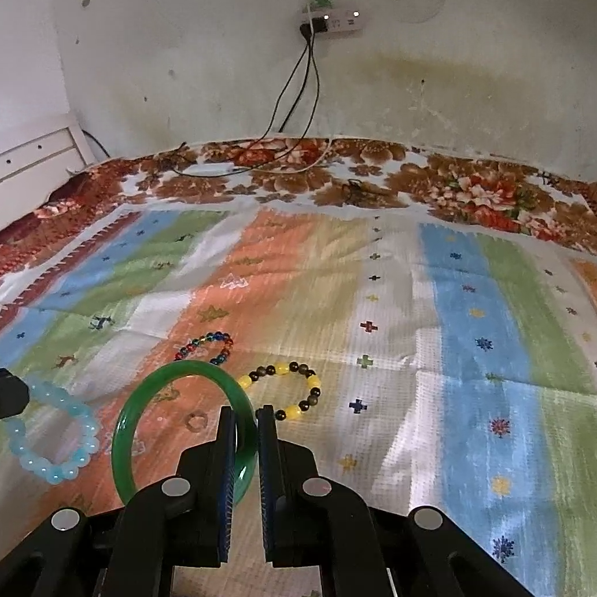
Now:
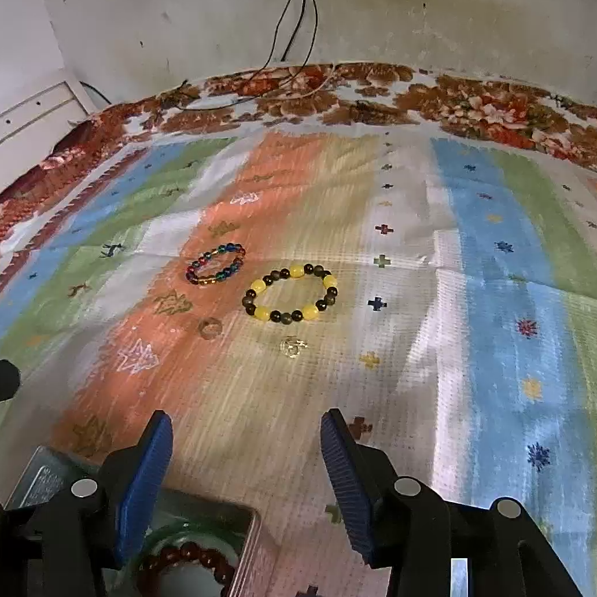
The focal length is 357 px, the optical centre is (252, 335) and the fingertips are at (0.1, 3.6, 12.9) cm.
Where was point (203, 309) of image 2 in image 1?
[189, 400]
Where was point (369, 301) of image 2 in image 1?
[351, 404]
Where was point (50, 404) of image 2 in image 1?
[36, 478]
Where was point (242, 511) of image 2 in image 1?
out of view
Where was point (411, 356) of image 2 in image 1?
[386, 460]
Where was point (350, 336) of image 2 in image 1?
[330, 439]
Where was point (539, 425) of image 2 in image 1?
[505, 520]
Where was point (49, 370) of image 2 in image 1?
[35, 442]
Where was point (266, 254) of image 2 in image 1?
[253, 347]
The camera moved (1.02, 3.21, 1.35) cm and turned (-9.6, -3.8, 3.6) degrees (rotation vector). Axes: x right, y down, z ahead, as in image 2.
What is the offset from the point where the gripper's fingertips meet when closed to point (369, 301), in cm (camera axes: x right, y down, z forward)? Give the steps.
In image 1: (351, 404)
Lens distortion: too large to triangulate
Depth: about 29.4 cm
Right of the camera: about 10.1 cm
Down from the camera: about -2.9 cm
Offset = (right, down, depth) - fingertips = (10.1, -2.9, 29.4) - (0.1, 3.6, 12.9) = (10.0, -6.5, 16.5) cm
Between the fingers? no
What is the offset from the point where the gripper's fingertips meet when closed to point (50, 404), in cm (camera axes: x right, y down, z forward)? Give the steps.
In image 1: (36, 478)
Lens distortion: too large to triangulate
Depth: about 27.8 cm
Right of the camera: about -18.0 cm
Down from the camera: about 6.2 cm
Offset = (right, down, depth) - fingertips = (-18.0, 6.2, 27.8) - (0.1, 3.6, 12.9) = (-18.1, 2.6, 14.9) cm
Between the fingers? no
